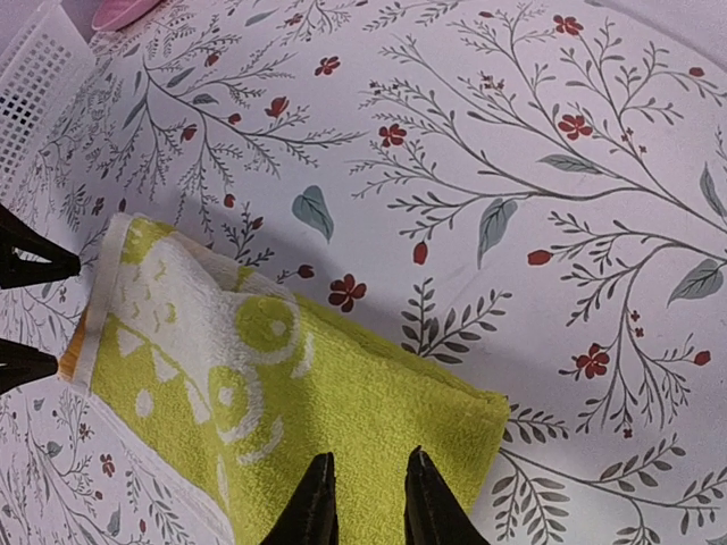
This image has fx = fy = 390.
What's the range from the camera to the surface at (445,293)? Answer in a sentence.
Seen from the camera, the surface at (445,293) lies at a depth of 0.156 m.
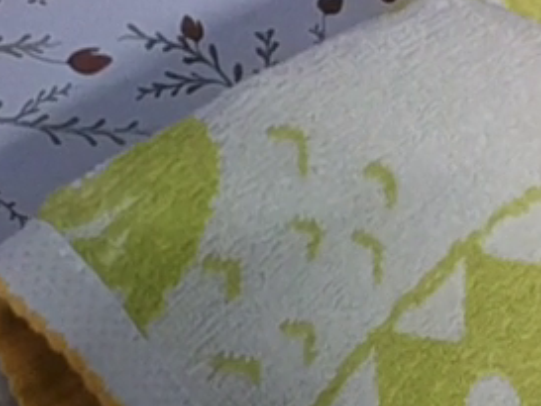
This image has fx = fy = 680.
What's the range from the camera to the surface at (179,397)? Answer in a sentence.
Seen from the camera, the surface at (179,397) lies at a depth of 0.109 m.
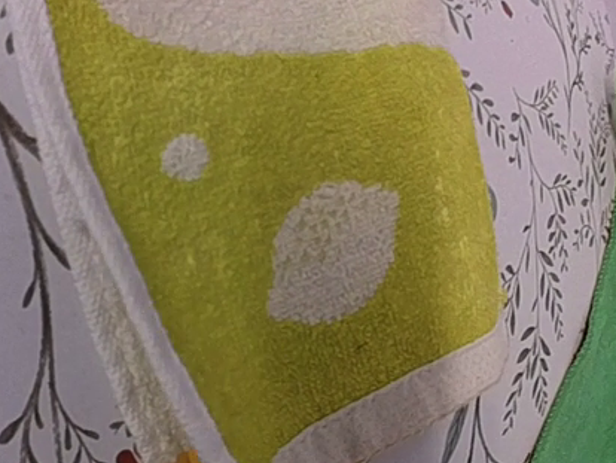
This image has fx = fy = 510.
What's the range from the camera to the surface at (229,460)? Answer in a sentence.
Seen from the camera, the surface at (229,460) lies at a depth of 0.100 m.
